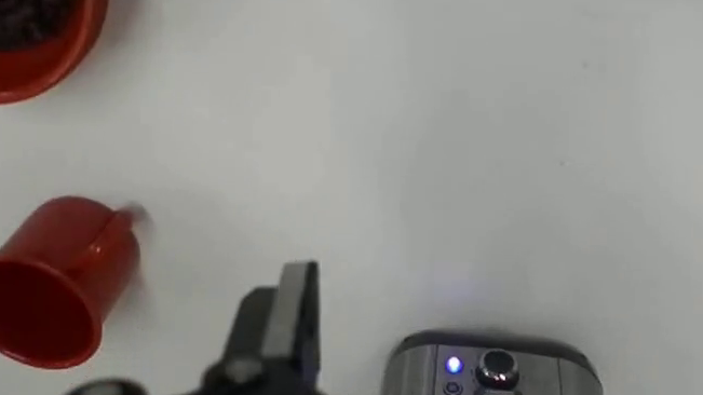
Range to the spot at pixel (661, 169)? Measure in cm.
about 44.9 cm
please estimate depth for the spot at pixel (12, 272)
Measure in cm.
about 53.4 cm
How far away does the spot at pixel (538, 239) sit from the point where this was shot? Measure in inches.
about 19.3 in
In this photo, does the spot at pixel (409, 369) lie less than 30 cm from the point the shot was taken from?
no
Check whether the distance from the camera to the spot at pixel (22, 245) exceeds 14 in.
yes
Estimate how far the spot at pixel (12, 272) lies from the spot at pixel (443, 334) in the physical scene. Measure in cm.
about 29.2 cm
